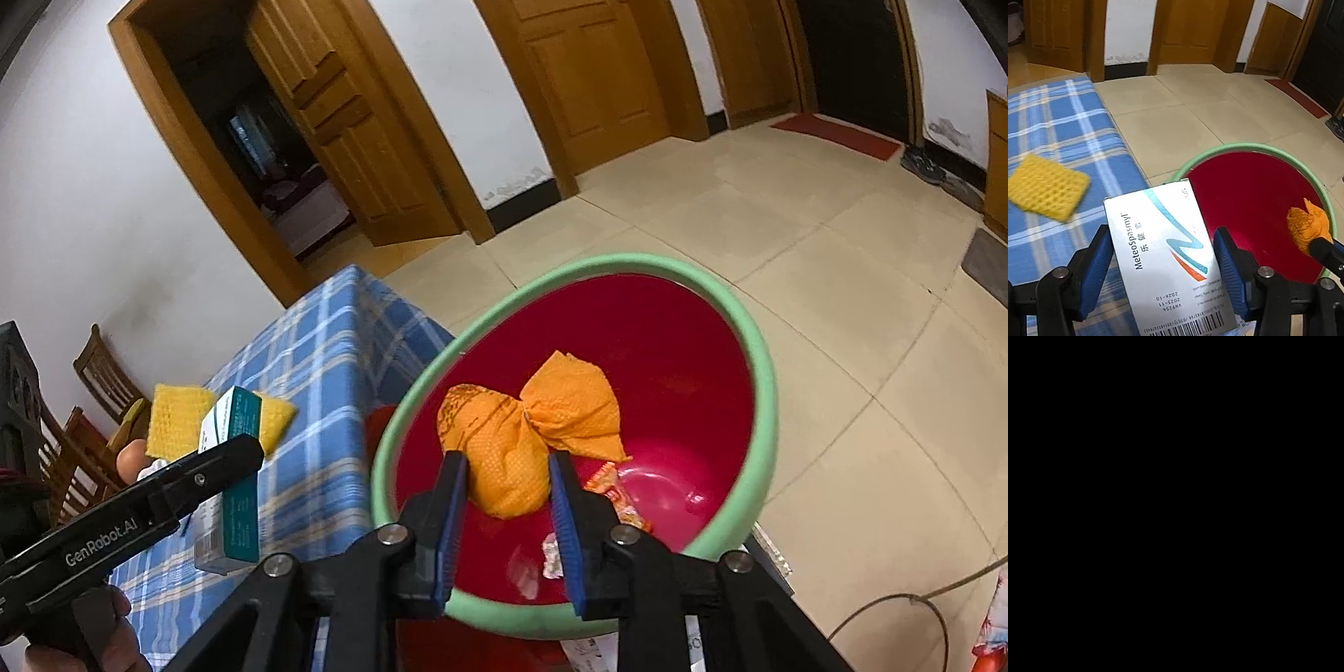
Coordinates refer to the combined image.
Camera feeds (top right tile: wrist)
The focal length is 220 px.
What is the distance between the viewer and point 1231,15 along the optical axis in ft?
5.622

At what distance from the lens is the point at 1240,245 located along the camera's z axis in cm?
44.5

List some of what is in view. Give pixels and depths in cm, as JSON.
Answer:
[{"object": "white MeteoSpasmyl medicine box", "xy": [1169, 266], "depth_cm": 9.9}, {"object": "blue checked table", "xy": [1045, 124], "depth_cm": 25.0}]

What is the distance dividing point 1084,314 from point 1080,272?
0.059 ft

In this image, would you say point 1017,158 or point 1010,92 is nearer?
point 1017,158

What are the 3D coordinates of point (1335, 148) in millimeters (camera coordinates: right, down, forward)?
(1411, -183, 1546)

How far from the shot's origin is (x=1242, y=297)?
6.8 cm

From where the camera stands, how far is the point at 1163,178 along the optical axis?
96.7 centimetres

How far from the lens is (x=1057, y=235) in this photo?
163 mm

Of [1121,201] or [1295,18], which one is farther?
[1295,18]

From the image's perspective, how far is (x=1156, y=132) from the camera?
3.872ft

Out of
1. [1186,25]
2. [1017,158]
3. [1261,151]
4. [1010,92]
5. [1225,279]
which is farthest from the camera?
[1186,25]

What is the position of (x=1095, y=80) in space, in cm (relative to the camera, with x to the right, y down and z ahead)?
(-59.3, -65.8, 145.1)

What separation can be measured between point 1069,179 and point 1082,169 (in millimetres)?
32

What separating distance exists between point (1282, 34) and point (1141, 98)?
1.894 meters

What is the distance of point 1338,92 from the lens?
1912mm

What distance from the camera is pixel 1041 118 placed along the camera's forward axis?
0.256 m

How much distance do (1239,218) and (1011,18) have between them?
338.2 centimetres
